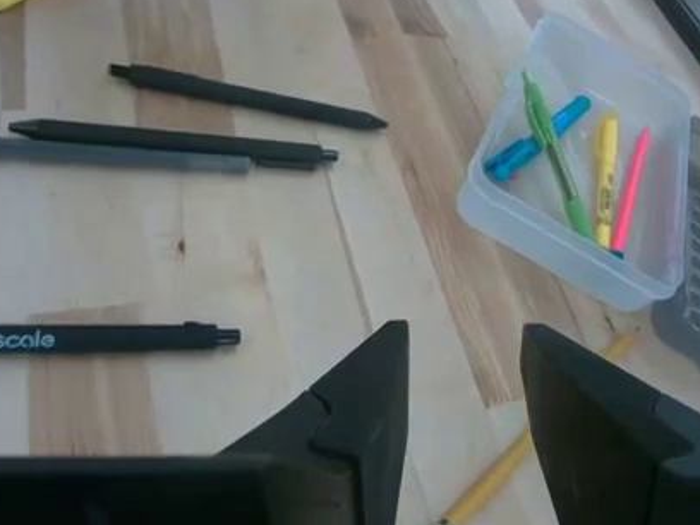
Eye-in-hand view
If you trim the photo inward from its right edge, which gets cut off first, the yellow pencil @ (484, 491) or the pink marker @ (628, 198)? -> The pink marker.
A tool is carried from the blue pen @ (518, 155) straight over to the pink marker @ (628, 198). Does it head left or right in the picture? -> Right.
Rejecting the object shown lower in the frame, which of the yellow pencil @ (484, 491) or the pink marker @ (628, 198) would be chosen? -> The pink marker.
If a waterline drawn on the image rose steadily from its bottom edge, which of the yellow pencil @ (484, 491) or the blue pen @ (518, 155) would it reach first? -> The yellow pencil.
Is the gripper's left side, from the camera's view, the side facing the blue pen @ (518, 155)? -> No.
